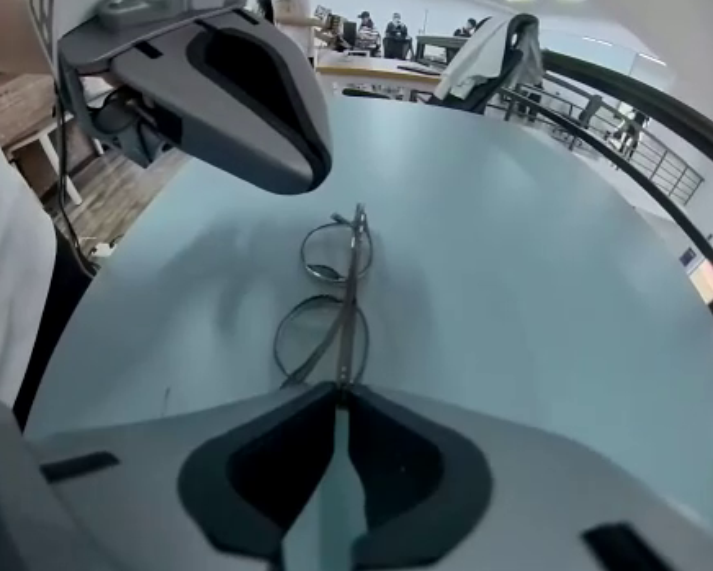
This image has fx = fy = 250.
### Order the surface at (x=138, y=242) and the surface at (x=179, y=319) by distance to the camera: which is closest?
The surface at (x=179, y=319)

### What distance is the surface at (x=422, y=242) from the camera at?
21.1 centimetres

### Give me the range from the camera to the surface at (x=345, y=242).
20.1 centimetres

### Who's closer to the camera, the surface at (x=311, y=282) or the surface at (x=210, y=373)?
The surface at (x=210, y=373)

### what depth is the surface at (x=233, y=87) at
8.2 centimetres

